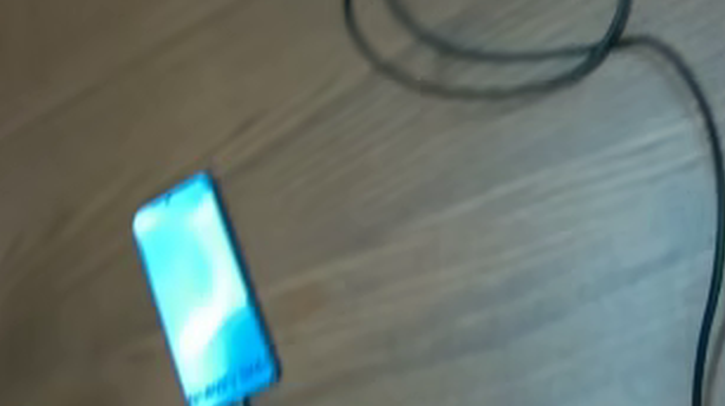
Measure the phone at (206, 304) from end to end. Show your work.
Actual span ≈ 15.6 cm
Endpoints: (169, 193), (238, 399)
Span in the image = √((238 - 169)² + (399 - 193)²) = 217 px
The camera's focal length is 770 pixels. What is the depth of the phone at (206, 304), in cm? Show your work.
Distance = focal length · actual span / span in the image = 770 · 15.6 / 217 = 55.4 cm
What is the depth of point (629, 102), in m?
0.451
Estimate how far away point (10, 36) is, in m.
0.658
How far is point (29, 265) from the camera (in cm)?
61.0
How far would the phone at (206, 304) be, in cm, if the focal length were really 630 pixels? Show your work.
Distance = focal length · actual span / span in the image = 630 · 15.6 / 217 = 45.3 cm
